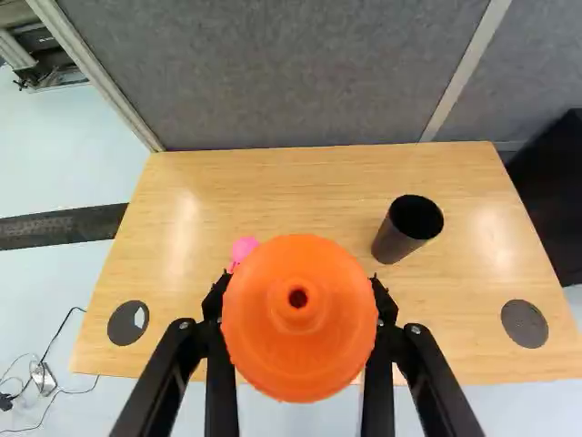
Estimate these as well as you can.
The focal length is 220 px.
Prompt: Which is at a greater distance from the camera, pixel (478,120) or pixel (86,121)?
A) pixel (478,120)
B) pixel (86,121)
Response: B

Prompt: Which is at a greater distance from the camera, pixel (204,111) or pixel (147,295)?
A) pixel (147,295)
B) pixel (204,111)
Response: B

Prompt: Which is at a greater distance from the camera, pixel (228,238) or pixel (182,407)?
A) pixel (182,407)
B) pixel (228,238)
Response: A

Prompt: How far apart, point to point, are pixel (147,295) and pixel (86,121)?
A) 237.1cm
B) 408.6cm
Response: A

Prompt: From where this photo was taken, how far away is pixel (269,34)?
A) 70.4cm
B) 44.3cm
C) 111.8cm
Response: B

